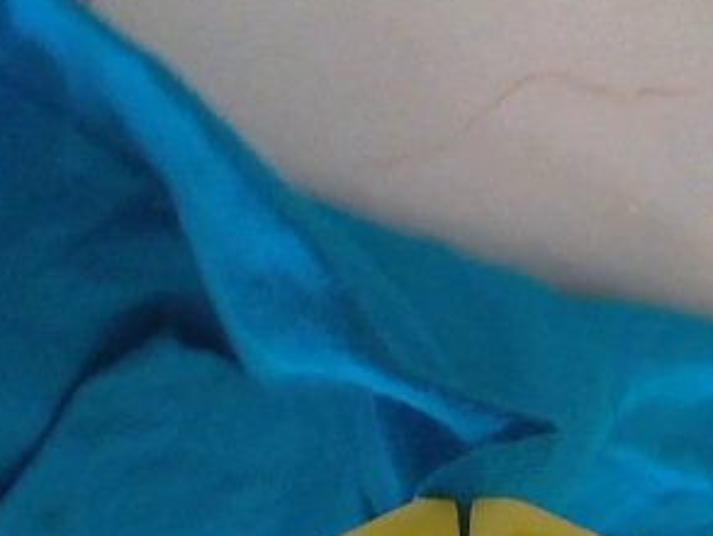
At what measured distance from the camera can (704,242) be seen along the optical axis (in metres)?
0.334

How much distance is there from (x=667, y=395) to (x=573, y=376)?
56 millimetres

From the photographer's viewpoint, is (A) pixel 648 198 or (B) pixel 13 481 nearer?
(B) pixel 13 481

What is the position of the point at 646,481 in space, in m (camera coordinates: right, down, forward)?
(0.106, 0.078, 0.347)

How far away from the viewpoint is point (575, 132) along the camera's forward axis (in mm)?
294

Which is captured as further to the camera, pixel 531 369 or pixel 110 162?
pixel 531 369

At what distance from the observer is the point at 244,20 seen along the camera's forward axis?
0.785 ft

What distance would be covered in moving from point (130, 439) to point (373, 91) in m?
0.111

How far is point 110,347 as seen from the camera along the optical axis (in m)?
0.248

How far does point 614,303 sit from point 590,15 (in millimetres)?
98

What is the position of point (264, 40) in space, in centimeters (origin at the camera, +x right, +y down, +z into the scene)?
(-2.3, -5.8, 24.3)

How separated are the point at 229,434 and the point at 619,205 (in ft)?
0.474

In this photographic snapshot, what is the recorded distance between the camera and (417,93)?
0.873 ft

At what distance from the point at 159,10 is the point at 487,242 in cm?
12.0

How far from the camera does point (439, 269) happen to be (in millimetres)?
277

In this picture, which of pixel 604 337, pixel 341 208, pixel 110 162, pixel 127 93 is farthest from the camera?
pixel 604 337

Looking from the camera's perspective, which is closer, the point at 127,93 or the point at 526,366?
the point at 127,93

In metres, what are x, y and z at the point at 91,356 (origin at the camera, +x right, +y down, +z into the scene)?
(-0.065, 0.021, 0.246)

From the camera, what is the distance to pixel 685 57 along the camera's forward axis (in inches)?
11.95

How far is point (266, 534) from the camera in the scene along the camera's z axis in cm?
28.2

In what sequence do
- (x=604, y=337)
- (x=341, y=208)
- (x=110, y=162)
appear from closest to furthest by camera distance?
(x=110, y=162)
(x=341, y=208)
(x=604, y=337)

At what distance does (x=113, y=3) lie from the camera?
0.739ft
